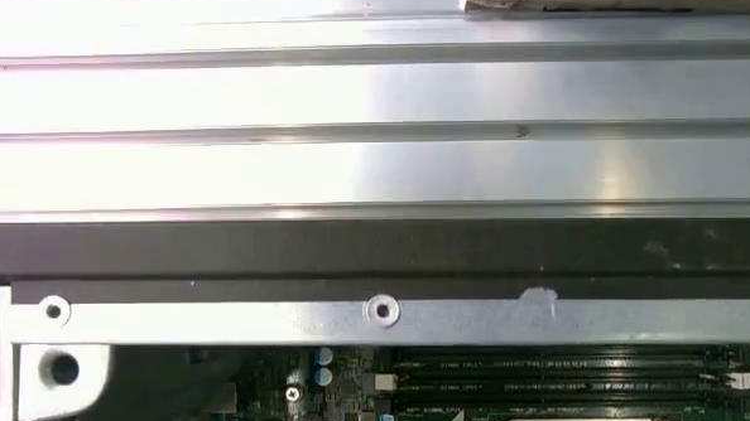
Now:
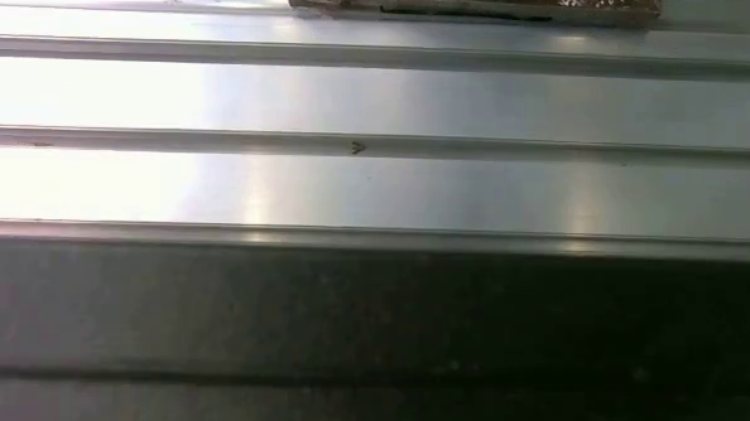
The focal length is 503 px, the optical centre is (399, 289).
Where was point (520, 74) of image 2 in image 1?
[665, 61]
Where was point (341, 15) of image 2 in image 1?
[509, 16]
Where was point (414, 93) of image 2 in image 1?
[575, 83]
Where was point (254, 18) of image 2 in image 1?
[433, 22]
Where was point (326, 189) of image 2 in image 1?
[502, 168]
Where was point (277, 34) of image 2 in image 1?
[455, 36]
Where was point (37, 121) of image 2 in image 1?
[260, 121]
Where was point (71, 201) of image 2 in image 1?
[293, 186]
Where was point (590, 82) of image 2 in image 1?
[726, 65]
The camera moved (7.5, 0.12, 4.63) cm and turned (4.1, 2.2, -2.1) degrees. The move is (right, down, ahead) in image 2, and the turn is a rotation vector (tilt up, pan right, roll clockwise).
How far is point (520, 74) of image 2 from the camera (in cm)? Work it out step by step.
In image 1: (665, 61)
Lens distortion: small
With the camera's turn undone = (665, 61) rotated by (-4.1, -2.2, 2.1) degrees = (641, 116)
Shift in x = 641 − 520 = 121 px
Pixels from centre = 641 − 399 = 242 px
Depth = (focal length × move right − pixels from centre × move ahead) / shift = (503 × 7.5 − 242 × 4.63) / 121 = (3772.5 − 1120.46) / 121 = 2652.04 / 121 = 21.9 cm
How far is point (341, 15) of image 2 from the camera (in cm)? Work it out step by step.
In image 1: (509, 16)
Lens distortion: small
With the camera's turn undone = (509, 16) rotated by (-4.1, -2.2, 2.1) degrees = (494, 66)
Shift in x = 494 − 341 = 153 px
Pixels from centre = 494 − 399 = 95 px
Depth = (focal length × move right − pixels from centre × move ahead) / shift = (503 × 7.5 − 95 × 4.63) / 153 = (3772.5 − 439.85) / 153 = 3332.65 / 153 = 21.8 cm
